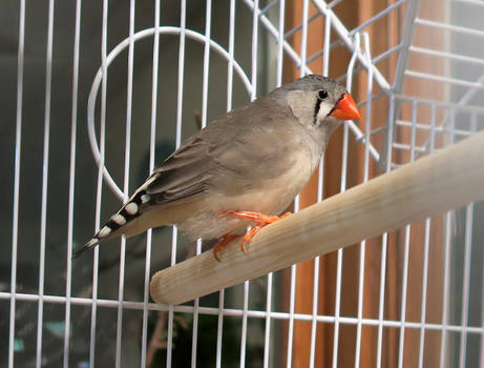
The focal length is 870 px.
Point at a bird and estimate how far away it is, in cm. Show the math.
Location: (237, 167)
Opposite edges: (74, 256), (349, 96)
Size in the image = √((349 - 74)² + (256 - 96)²) = 318 px
Actual size ≈ 10.0 cm
Depth = focal length × actual size / size in the image = 870 × 10.0 / 318 = 27.4 cm
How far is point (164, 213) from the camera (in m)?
0.278
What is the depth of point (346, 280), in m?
0.378
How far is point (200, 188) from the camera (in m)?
0.271
